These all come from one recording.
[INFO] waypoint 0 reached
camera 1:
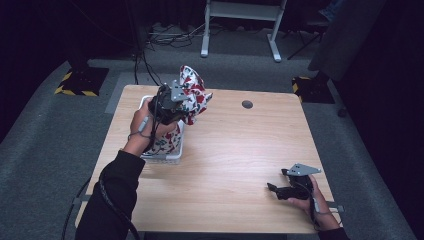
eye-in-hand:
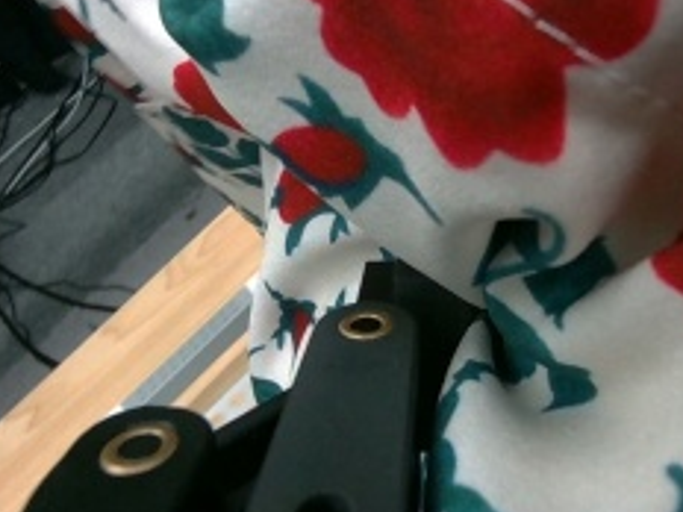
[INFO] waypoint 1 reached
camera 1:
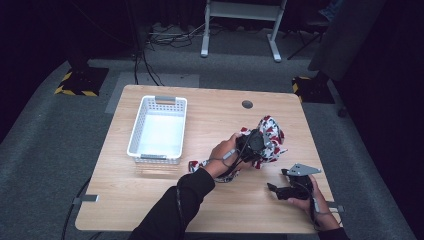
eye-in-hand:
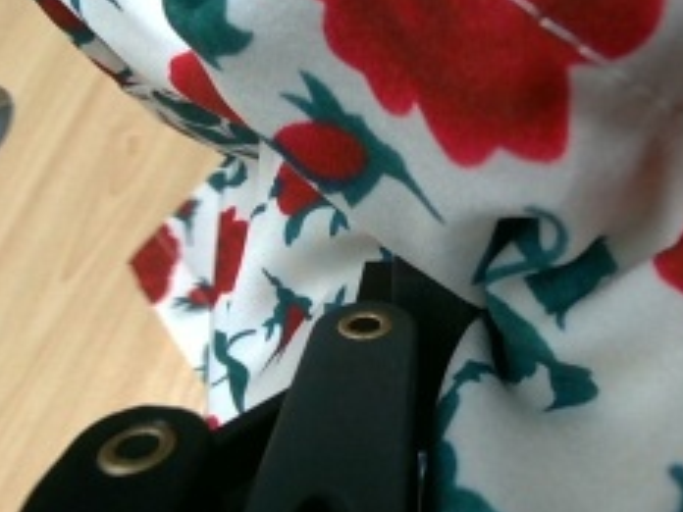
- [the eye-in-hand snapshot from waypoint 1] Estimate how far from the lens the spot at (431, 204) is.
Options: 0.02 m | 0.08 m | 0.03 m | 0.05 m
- 0.08 m
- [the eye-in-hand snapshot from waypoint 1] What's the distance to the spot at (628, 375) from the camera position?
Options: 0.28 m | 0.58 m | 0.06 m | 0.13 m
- 0.06 m
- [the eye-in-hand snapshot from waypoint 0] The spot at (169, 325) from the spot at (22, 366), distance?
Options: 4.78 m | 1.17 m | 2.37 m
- 1.17 m
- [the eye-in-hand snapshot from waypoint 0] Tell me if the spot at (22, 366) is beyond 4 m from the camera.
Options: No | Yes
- No
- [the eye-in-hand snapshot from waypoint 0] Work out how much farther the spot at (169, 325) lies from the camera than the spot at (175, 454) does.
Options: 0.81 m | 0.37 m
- 0.37 m
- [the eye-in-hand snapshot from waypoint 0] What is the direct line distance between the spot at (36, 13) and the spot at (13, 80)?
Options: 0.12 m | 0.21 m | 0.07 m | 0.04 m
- 0.21 m
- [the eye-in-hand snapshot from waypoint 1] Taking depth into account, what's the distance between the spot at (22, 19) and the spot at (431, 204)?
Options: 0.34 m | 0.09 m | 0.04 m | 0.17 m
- 0.34 m
